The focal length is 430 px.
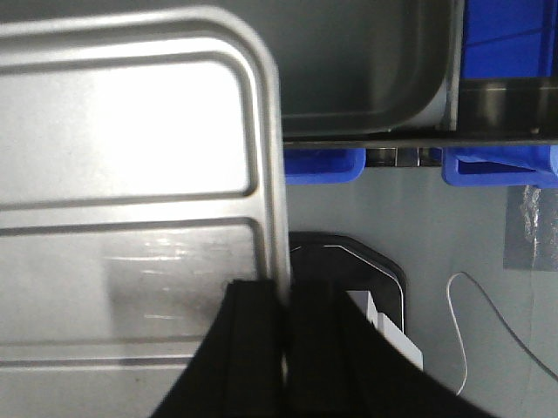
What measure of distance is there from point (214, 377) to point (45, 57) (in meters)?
0.10

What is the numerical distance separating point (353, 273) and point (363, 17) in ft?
2.49

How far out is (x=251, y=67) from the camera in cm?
11.9

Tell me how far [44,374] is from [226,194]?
97 mm

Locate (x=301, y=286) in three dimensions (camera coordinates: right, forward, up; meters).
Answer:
(0.006, 0.111, -0.024)

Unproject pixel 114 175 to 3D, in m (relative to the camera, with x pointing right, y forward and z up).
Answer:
(-0.048, 0.127, 0.006)

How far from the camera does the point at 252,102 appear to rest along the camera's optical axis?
4.80 inches

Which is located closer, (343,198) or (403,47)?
(403,47)

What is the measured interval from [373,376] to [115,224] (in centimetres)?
9.0

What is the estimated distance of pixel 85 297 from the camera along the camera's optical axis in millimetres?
142

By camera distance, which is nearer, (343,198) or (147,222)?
(147,222)

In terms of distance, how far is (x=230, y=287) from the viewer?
0.371ft

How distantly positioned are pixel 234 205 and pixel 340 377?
6.0 centimetres

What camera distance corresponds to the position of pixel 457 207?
100.5 centimetres

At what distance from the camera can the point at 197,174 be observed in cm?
12.6

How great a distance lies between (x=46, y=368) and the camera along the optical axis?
0.15m

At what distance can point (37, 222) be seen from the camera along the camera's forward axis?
0.14 metres

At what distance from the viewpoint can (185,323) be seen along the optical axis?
0.465ft

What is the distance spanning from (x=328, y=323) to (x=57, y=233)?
93mm

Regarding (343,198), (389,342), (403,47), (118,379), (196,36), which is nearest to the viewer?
(389,342)

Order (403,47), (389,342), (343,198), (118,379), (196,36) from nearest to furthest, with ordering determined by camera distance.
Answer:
(389,342) → (196,36) → (118,379) → (403,47) → (343,198)

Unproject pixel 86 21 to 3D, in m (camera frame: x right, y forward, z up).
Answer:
(-0.052, 0.119, 0.047)

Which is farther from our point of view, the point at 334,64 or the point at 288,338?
the point at 334,64
